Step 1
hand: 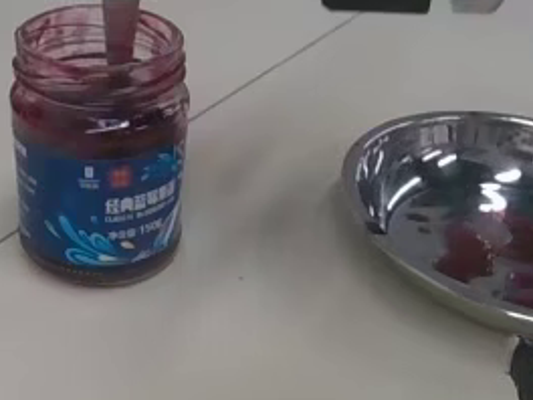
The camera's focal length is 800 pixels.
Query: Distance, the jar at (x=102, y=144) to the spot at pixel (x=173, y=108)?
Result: 2.6cm.
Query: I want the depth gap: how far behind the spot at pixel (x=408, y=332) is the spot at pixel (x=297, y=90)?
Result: 15.3cm.
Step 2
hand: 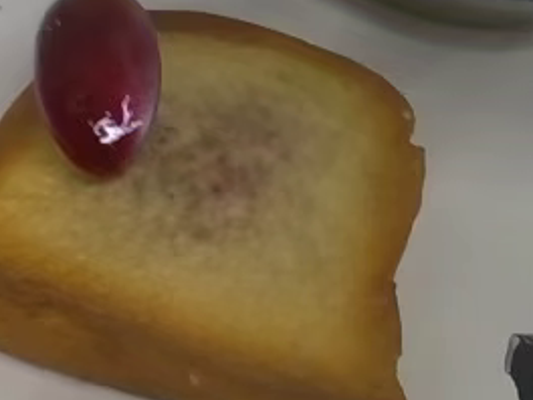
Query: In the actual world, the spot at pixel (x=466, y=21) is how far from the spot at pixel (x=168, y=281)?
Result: 20.7cm.
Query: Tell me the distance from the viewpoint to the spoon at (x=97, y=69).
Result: 17.3cm.
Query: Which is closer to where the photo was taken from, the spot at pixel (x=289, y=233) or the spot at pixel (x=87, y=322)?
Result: The spot at pixel (x=87, y=322).
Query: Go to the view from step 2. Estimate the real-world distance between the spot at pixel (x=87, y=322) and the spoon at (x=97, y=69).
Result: 5.4cm.
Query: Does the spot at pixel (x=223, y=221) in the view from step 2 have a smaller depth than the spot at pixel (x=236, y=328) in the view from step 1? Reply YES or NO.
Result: YES.
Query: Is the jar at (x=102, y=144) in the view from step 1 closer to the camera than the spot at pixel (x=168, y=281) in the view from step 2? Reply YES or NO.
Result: NO.
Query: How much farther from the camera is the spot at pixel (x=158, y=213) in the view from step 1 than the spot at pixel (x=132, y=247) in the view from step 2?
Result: 9.0cm.
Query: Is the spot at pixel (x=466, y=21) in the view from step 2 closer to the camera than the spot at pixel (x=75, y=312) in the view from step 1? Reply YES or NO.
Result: NO.
